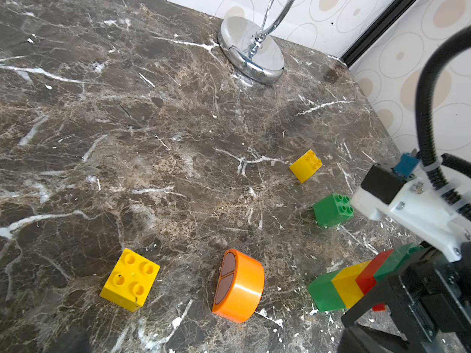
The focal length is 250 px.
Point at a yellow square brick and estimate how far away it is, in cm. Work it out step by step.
Pixel: (130, 279)
Opposite edges: (112, 271), (150, 290)
Size in the image = √((150 − 112)² + (290 − 271)²) = 42 px
Physical size ≈ 3.1 cm
Depth = focal length × physical size / size in the image = 250 × 3.1 / 42 = 18.5 cm
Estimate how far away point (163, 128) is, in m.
0.318
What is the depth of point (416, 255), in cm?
21.7
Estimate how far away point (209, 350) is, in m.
0.233
